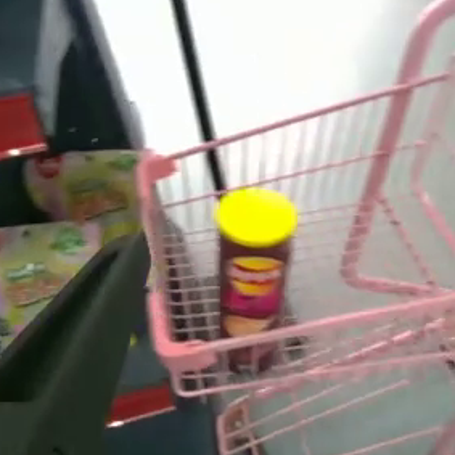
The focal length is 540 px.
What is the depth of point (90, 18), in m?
0.64
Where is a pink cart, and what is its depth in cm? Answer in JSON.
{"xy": [409, 420], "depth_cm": 117.7}
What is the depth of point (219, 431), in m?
1.06
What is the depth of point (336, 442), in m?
1.14
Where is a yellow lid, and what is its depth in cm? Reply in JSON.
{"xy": [254, 209], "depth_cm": 46.7}
